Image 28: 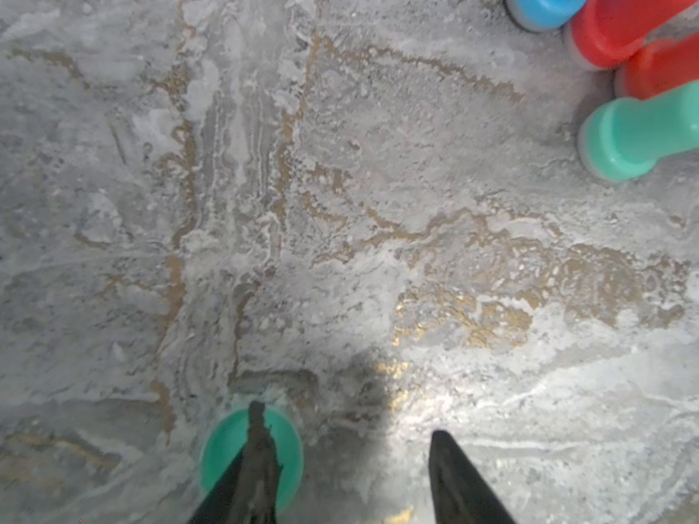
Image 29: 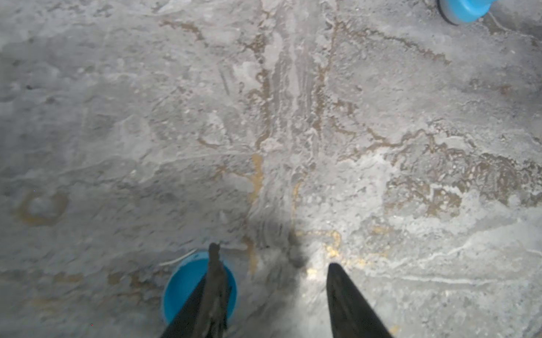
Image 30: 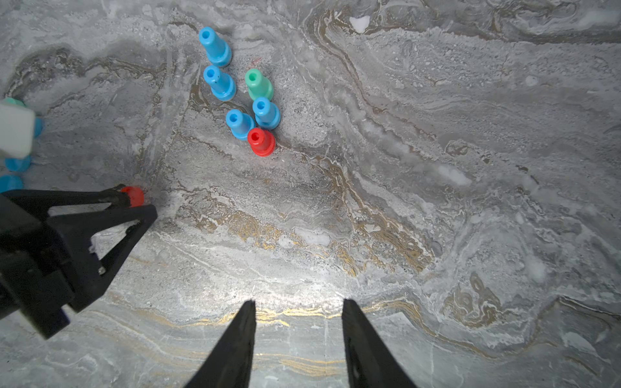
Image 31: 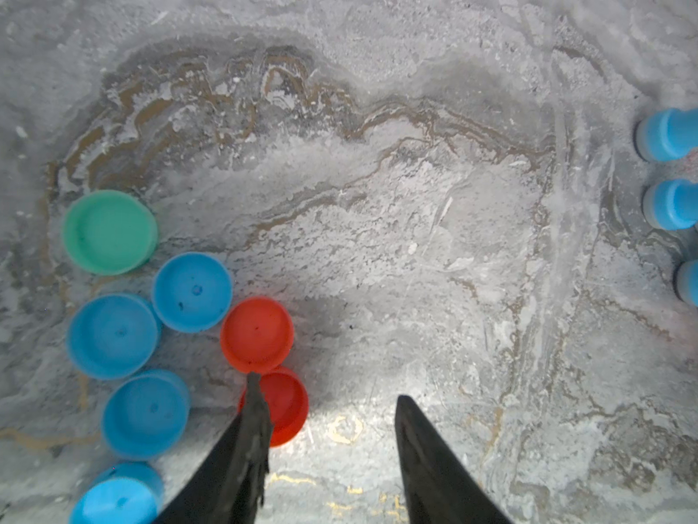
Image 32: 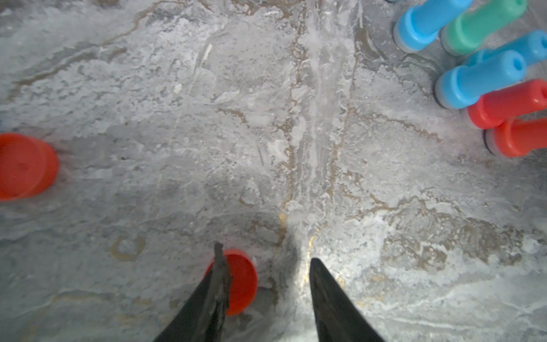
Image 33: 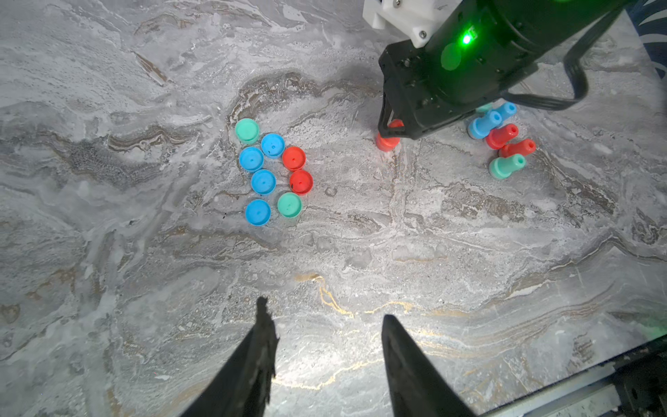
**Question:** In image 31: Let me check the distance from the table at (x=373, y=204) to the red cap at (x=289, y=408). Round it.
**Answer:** around 0.09 metres

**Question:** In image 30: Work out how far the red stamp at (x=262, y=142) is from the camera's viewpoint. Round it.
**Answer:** around 0.21 metres

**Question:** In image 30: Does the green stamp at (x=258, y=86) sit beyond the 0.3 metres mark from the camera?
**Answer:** no

